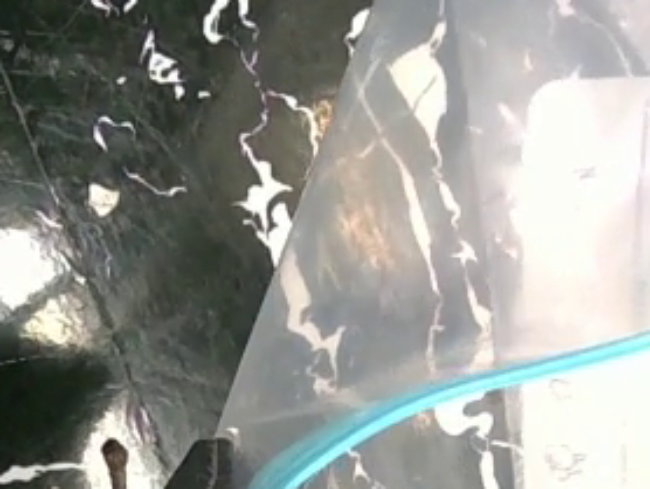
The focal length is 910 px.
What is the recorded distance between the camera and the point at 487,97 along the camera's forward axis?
23.0 centimetres

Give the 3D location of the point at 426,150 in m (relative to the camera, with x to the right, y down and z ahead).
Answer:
(0.023, -0.021, 0.222)

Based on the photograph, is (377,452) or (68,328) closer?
(68,328)

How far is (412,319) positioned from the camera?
0.727 ft

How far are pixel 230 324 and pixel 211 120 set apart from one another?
0.044 meters

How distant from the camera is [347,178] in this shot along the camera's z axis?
0.213 meters

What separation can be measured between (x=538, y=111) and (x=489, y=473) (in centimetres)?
9.2

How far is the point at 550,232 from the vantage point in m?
0.238

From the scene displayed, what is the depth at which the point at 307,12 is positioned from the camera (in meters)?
0.207

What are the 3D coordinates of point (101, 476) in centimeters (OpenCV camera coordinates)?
(-4.8, 4.9, 18.8)

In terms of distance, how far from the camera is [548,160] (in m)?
0.238

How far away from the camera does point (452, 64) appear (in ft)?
0.737

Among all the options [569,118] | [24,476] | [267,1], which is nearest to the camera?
[24,476]

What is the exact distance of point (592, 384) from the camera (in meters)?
0.245

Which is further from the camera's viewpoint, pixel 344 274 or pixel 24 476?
pixel 344 274

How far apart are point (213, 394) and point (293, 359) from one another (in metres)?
0.020

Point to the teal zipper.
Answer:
[524,375]

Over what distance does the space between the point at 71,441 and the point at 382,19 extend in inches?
4.58
